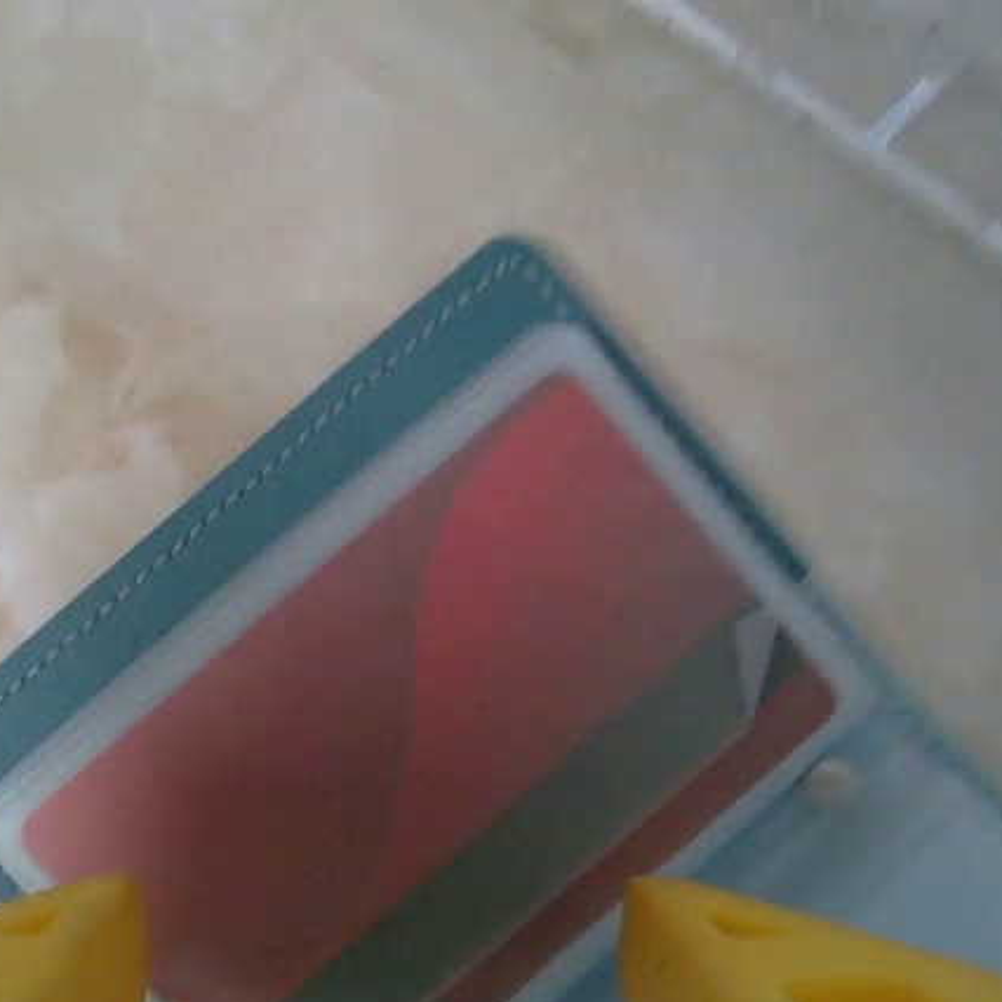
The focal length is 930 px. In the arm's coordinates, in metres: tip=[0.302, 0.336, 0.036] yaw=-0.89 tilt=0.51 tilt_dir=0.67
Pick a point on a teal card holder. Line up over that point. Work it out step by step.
Teal card holder: at (215, 553)
Going straight down, the gripper lands at: (383, 881)
Error right in the picture: about -0.021 m
Error up in the picture: about 0.040 m
Picture right, in the arm's axes = (cos(yaw), sin(yaw)) = (cos(-0.89), sin(-0.89)) = (0.629, -0.777)
Picture up, in the arm's axes = (-sin(yaw), cos(yaw)) = (0.777, 0.629)
Move = error right * picture right + error up * picture up = -0.021 * (0.629, -0.777) + 0.040 * (0.777, 0.629) = (0.018, 0.041) m
New position = tip + move = (0.302, 0.336) + (0.018, 0.041) = (0.320, 0.377) m
Length of the move = sqrt(0.018^2 + 0.041^2) = 0.045 m
Lined up already (within 0.02 m)? 0.045 >= 0.02, so no
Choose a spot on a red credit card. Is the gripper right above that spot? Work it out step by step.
Red credit card: at (452, 706)
Going straight down, the gripper lands at: (383, 881)
Error right in the picture: about 0.008 m
Error up in the picture: about 0.022 m
Picture right, in the arm's axes = (cos(yaw), sin(yaw)) = (cos(-0.89), sin(-0.89)) = (0.629, -0.777)
Picture up, in the arm's axes = (-sin(yaw), cos(yaw)) = (0.777, 0.629)
Move = error right * picture right + error up * picture up = 0.008 * (0.629, -0.777) + 0.022 * (0.777, 0.629) = (0.022, 0.008) m
New position = tip + move = (0.302, 0.336) + (0.022, 0.008) = (0.324, 0.344) m
Length of the move = sqrt(0.022^2 + 0.008^2) = 0.023 m
Lined up (within 0.02 m)? 0.023 >= 0.02, so no
